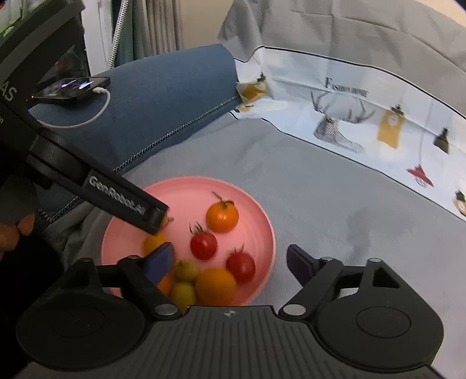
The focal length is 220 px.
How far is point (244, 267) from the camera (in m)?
0.21
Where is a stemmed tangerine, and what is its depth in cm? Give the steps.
Pixel: (222, 216)
Opposite edges: (217, 232), (227, 200)
Size in the image = √((227 - 217)² + (232 - 200)²) = 34 px
True size ≈ 4.0 cm
Distance = focal length × true size / size in the image = 220 × 4.0 / 34 = 25.9 cm
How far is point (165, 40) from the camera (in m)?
0.74
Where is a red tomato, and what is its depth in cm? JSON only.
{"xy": [241, 266], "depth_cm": 20.8}
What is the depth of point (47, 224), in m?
0.20
